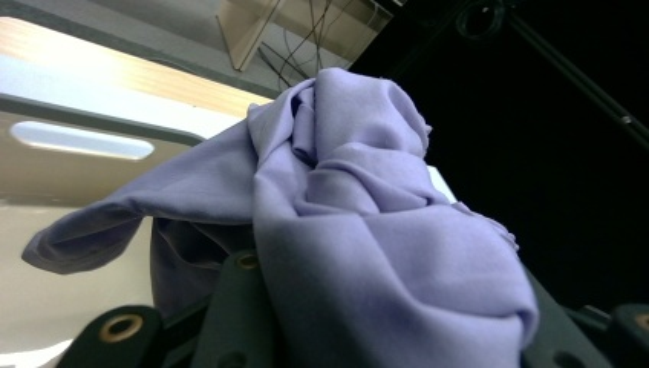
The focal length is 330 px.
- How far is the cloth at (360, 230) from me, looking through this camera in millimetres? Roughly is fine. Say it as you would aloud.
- sixty-six millimetres
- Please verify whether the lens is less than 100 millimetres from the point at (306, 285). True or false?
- true
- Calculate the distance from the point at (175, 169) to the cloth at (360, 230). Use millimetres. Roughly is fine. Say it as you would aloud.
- seventy-six millimetres
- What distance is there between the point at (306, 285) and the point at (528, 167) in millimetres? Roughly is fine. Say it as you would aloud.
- one thousand three hundred forty-four millimetres
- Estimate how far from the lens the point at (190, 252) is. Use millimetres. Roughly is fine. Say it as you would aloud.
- one hundred thirty millimetres
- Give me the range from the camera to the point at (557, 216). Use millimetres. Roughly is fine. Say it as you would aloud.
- one thousand one hundred eighteen millimetres
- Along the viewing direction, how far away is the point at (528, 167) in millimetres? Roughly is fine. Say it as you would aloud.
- one thousand one hundred eighty-four millimetres
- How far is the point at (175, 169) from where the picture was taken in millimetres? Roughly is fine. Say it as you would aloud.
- one hundred thirteen millimetres
